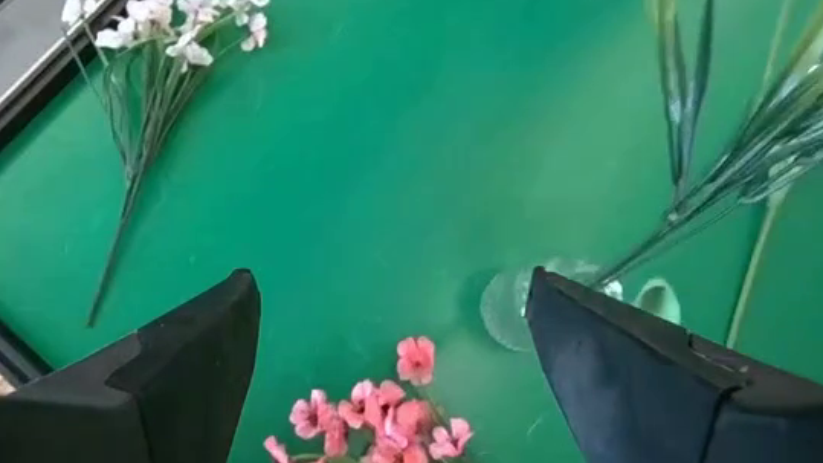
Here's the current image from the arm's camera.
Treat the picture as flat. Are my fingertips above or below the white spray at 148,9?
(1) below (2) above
1
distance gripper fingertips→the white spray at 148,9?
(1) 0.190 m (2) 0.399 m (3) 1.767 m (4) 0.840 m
2
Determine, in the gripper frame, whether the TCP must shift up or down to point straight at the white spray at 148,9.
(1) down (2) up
2
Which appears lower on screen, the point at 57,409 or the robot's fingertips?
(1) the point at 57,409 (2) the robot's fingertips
1
